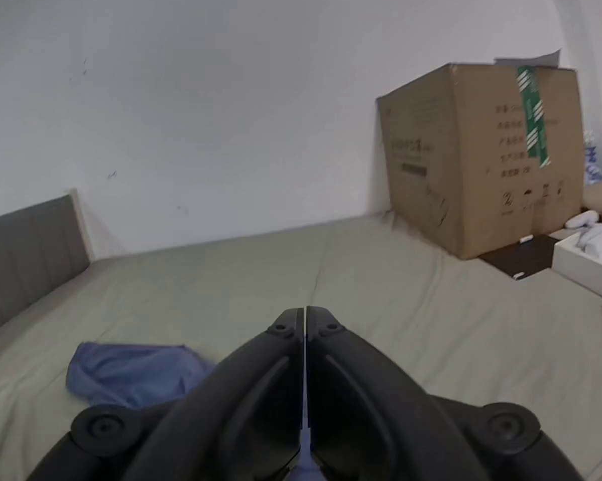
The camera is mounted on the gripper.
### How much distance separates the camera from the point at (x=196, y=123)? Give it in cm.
109.2 centimetres, roughly.

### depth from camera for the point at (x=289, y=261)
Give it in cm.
About 89.3 centimetres from the camera.

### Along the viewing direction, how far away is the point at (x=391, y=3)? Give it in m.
The camera is 0.938 metres from the point at (x=391, y=3).

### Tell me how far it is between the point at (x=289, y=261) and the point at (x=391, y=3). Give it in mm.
About 1212 millimetres.

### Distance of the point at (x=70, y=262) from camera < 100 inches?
Yes.

